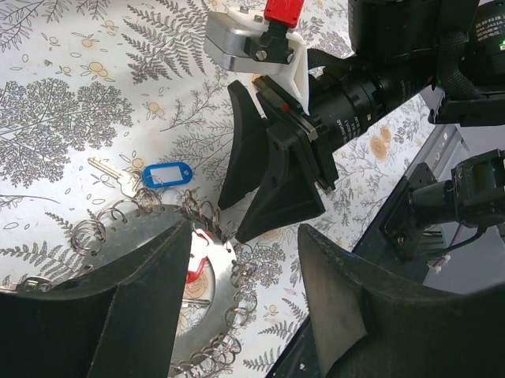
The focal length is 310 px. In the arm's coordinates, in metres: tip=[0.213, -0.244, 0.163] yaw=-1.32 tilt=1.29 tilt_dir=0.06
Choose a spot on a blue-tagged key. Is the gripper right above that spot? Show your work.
Blue-tagged key: pixel (174, 173)
Where the gripper would land: (152, 261)
Gap right in the picture ≈ 0.011 m
Gap up in the picture ≈ 0.082 m
Picture right, in the arm's axes = (cos(yaw), sin(yaw)) = (cos(-1.32), sin(-1.32)) = (0.248, -0.969)
Picture up, in the arm's axes = (-sin(yaw), cos(yaw)) = (0.969, 0.248)
Move = gap right × picture right + gap up × picture up = 0.011 × (0.248, -0.969) + 0.082 × (0.969, 0.248) = (0.082, 0.010) m
Target = tip + move = (0.213, -0.244) + (0.082, 0.010) = (0.295, -0.234) m
Distance to move = √(0.082² + 0.010²) = 0.083 m
Lined up (within 0.02 m)? 0.083 ≥ 0.02, so no
